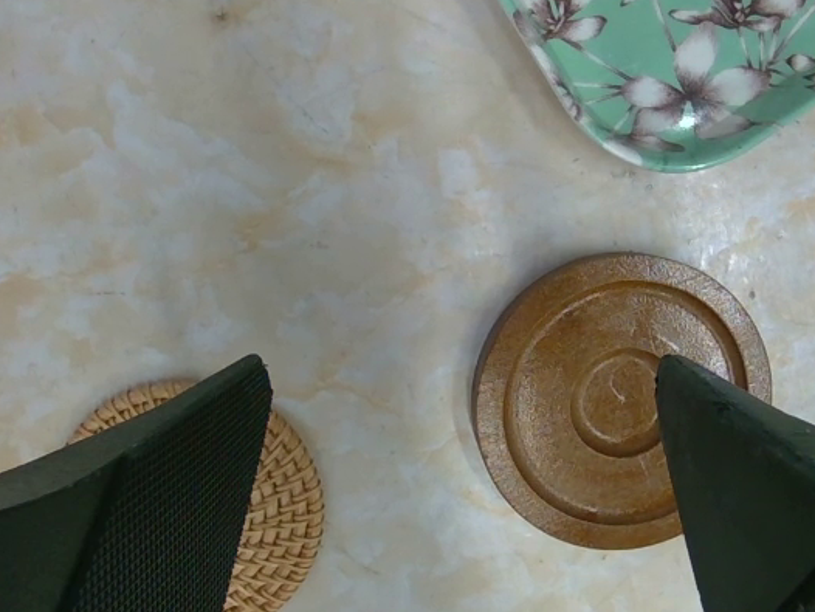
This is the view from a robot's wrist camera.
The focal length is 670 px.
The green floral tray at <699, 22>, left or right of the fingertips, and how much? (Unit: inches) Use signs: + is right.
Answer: 3.2
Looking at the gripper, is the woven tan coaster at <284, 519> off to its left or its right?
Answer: left
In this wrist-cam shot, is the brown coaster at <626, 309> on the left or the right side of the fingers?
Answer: right
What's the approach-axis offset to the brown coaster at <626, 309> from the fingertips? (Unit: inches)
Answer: 2.6
